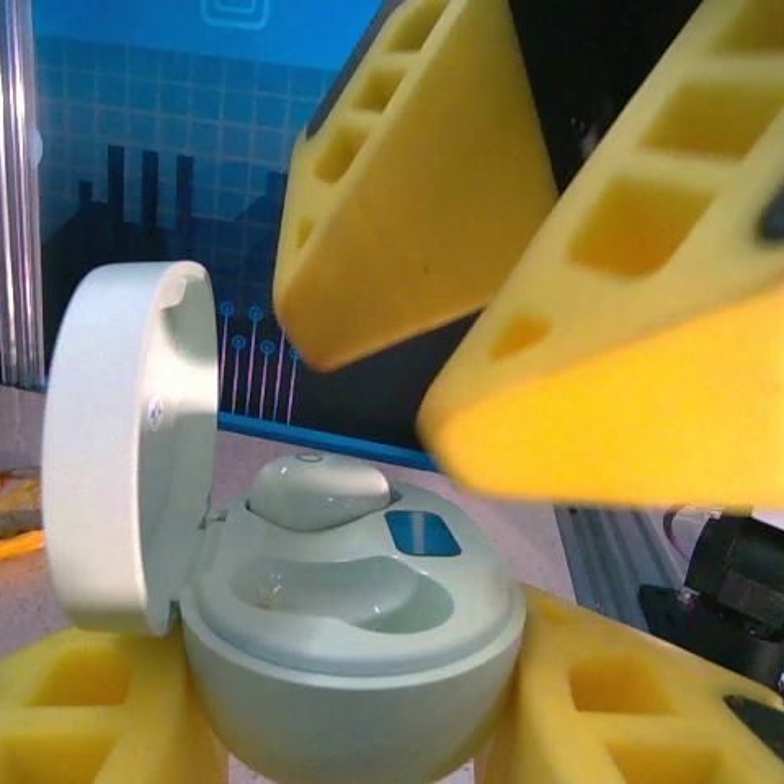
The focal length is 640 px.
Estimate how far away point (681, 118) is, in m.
0.061
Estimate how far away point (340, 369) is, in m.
0.771
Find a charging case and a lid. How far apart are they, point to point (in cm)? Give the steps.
Charging case: pixel (348, 608), depth ≈ 6.8 cm
Lid: pixel (134, 376), depth ≈ 5.3 cm
Gap in the image plane ≈ 3.0 cm
Depth gap = 6.8 - 5.3 = 1.5 cm
Total distance = sqrt(gap in the image plane^2 + depth gap^2) = sqrt(3.0^2 + 1.5^2) = 3.4 cm
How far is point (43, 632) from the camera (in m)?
0.427
